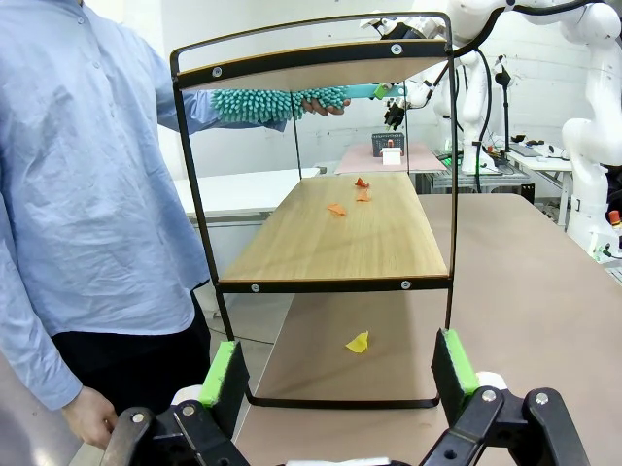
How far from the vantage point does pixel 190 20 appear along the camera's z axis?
185.3 cm

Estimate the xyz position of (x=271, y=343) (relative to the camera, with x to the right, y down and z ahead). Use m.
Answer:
(-0.216, 0.564, 1.827)

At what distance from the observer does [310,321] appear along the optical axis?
1.663 ft

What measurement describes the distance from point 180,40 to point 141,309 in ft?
6.22

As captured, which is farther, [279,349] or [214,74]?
[279,349]

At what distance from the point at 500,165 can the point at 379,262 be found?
201.8 centimetres

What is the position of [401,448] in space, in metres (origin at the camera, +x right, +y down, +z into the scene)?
(0.086, 0.201, 0.288)

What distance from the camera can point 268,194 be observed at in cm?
123.4

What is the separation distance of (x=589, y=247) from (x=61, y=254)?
1.15m

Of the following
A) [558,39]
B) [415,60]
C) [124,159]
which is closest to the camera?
[415,60]

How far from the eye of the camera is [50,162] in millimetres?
339

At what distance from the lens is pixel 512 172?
1.81m

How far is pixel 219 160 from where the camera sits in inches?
93.82

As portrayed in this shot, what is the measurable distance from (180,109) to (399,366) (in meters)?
0.36

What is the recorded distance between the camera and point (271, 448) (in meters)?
0.30

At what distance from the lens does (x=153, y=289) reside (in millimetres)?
487

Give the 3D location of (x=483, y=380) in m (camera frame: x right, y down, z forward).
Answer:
(0.058, 0.048, 0.102)

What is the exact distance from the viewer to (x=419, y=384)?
1.192 feet

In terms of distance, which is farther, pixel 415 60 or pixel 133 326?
pixel 133 326

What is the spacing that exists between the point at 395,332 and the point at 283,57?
1.220 ft

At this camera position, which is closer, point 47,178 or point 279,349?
point 47,178

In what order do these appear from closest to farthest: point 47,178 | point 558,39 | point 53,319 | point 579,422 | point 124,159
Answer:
point 579,422, point 47,178, point 53,319, point 124,159, point 558,39

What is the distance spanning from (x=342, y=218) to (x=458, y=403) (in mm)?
325
